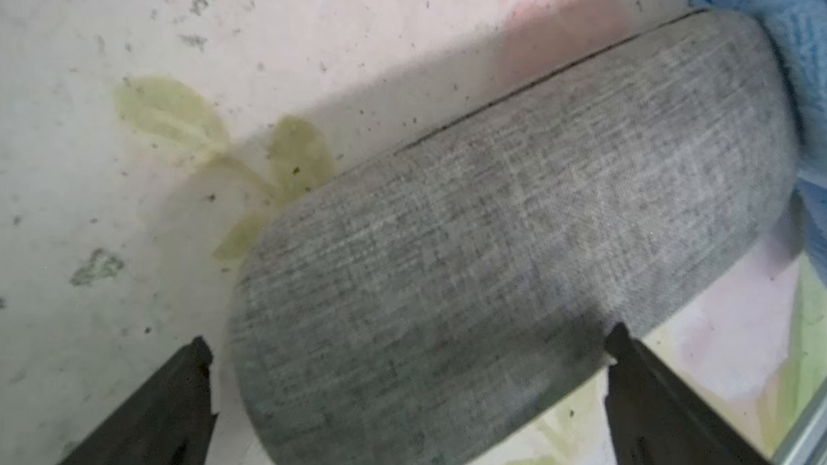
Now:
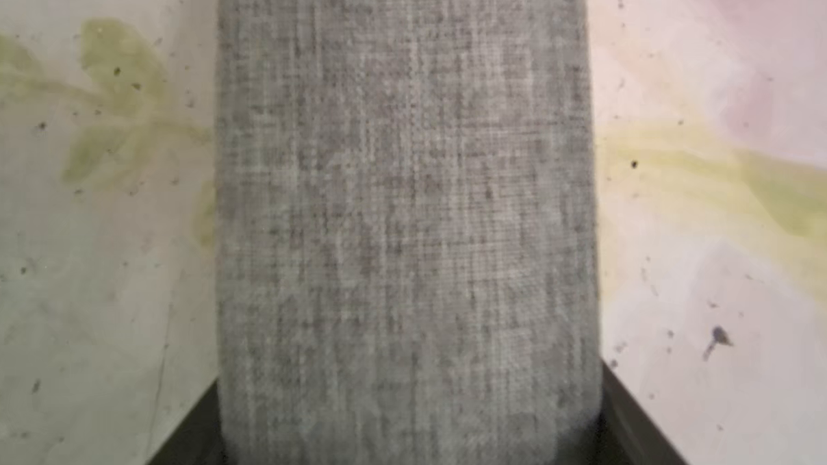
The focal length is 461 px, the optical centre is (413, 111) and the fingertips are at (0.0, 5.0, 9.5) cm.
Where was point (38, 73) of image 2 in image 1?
[224, 147]
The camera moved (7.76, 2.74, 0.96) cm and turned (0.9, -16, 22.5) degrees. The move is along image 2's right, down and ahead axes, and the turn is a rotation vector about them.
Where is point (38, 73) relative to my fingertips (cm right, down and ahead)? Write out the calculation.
In image 1: (224, 147)
Lens distortion: small
Corrected for the turn = (224, 147) rotated by (-0.9, 16, -22.5) degrees = (386, 193)
Parallax in x = 386 - 38 = 348 px
Pixels from centre = 386 - 413 = -27 px
Depth = (focal length · move right - pixels from centre · move ahead) / parallax = (461 · 7.76 - (-27) · 0.96) / 348 = (3577.36 - (-25.92)) / 348 = 3603.28 / 348 = 10.4 cm
Right of the camera = (x - centre x) · depth / focal length = (38 - 413) · 10.4 / 461 = -8.5 cm
Down from the camera = (y - centre y) · depth / focal length = (73 - 111) · 10.4 / 461 = -0.9 cm
From the fingertips = (right, down, depth) - fingertips = (-8.5, -0.9, 10.4) - (0.0, 5.0, 9.5) = (-8.5, -5.9, 0.9) cm
Would closing now pinch that exact spot? no
